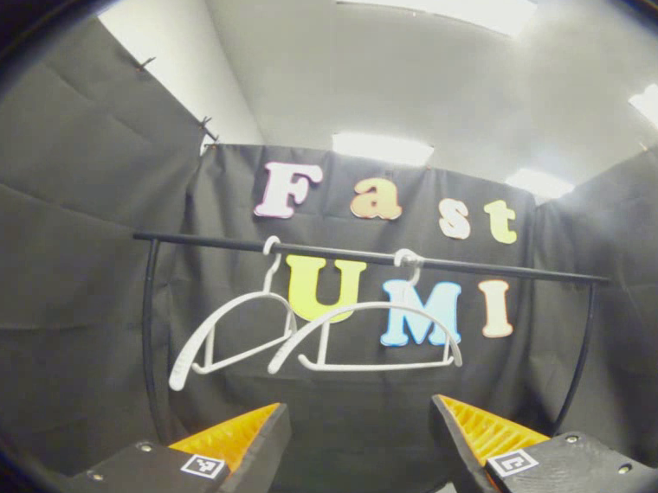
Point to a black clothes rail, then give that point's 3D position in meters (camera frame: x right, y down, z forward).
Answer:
(368,258), at (0.076, 0.025, 0.528)

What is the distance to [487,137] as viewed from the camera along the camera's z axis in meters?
2.587

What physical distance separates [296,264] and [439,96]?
236.2 cm

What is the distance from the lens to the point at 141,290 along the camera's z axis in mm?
870

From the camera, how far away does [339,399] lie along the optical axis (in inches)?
36.02

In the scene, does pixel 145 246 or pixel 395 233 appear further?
pixel 395 233

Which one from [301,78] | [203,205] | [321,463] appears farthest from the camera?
[301,78]

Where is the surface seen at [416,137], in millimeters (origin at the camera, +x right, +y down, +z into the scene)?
(1021, -1520, 2960)

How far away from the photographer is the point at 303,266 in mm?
1149

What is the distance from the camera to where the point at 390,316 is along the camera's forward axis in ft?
3.455

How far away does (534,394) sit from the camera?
800 millimetres

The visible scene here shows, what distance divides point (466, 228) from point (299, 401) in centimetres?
115.9

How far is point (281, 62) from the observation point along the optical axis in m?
1.939

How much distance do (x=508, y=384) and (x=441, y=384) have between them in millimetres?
388

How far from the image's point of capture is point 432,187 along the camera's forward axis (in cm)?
130.0

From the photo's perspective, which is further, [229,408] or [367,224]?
[367,224]

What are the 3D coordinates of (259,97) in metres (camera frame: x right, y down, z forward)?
(-0.773, -1.812, 2.469)

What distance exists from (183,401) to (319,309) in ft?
2.477
